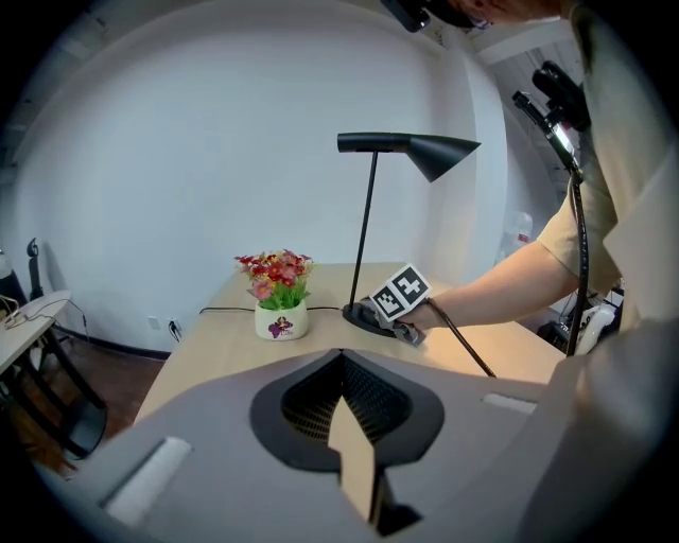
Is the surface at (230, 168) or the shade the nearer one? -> The shade.
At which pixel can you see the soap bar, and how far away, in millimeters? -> I can't spot any soap bar.
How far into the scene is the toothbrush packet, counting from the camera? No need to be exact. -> This photo doesn't show any toothbrush packet.
